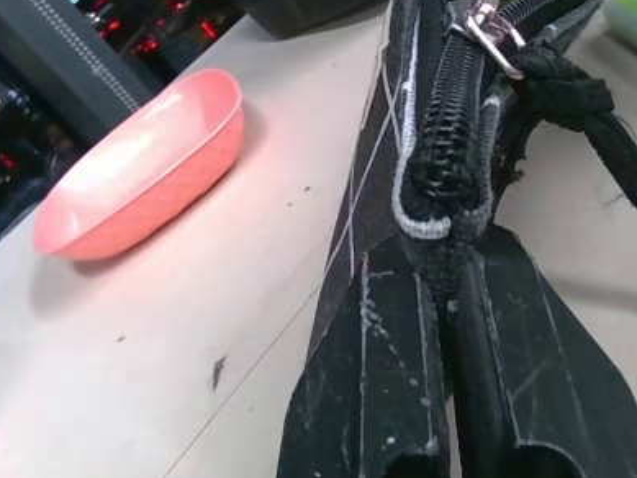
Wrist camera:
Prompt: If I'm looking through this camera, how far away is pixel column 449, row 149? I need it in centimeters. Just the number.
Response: 7.4

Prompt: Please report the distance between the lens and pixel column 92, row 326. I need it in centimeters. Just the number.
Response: 34.1

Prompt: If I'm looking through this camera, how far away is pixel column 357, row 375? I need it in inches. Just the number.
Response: 2.6

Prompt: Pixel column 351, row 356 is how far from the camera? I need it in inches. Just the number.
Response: 2.7

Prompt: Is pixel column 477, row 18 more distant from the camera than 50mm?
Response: yes

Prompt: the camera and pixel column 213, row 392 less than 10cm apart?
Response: no

